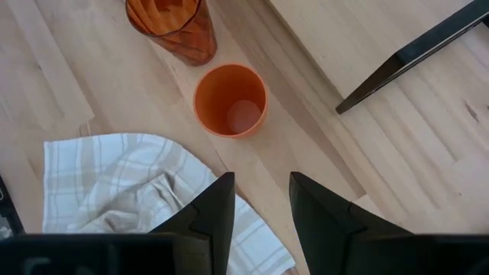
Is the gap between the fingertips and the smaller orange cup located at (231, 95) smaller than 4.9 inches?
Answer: No.
